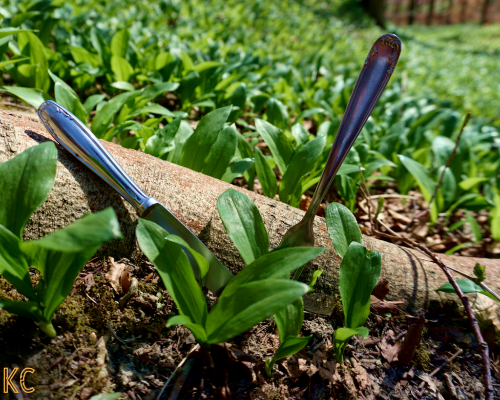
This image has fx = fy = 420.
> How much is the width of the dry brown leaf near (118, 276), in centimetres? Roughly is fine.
2 centimetres
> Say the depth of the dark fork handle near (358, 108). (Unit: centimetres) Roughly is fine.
28 centimetres
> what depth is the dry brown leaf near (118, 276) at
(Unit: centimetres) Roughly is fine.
31 centimetres
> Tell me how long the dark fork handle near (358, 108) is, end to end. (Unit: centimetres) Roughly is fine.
14 centimetres
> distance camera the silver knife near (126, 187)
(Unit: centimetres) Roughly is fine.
30 centimetres
